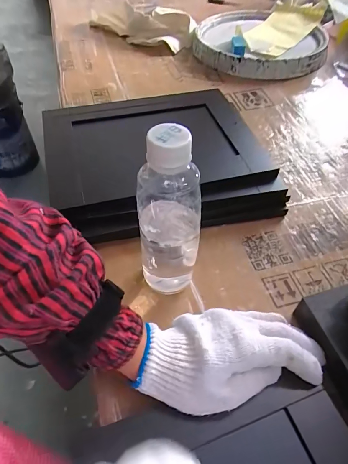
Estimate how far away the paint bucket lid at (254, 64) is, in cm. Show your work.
Opposite edges: (192, 39), (328, 51)
Real span ≈ 29.2 cm
Apparent span = √((328 − 192)² + (51 − 39)²) = 137 px
Focal length ≈ 320 px
Distance = focal length × real span ÷ apparent span = 320 × 29.2 ÷ 137 = 68.2 cm
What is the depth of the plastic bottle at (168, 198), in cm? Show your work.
Opposite edges: (168, 123), (168, 294)
Real span ≈ 15.7 cm
Apparent span = 294 − 123 = 171 px
Distance = focal length × real span ÷ apparent span = 320 × 15.7 ÷ 171 = 29.4 cm
